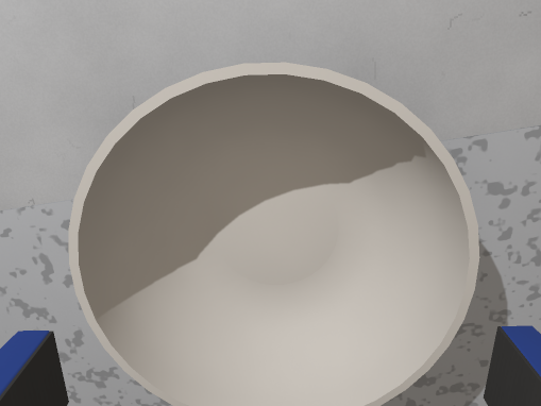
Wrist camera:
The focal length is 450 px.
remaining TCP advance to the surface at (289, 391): 5.9 cm
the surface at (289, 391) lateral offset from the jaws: right by 0.6 cm
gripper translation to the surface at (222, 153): left by 1.9 cm, then up by 2.6 cm, then forward by 8.3 cm
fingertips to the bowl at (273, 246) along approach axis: 8.4 cm
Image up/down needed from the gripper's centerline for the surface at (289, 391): down
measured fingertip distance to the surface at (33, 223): 13.4 cm
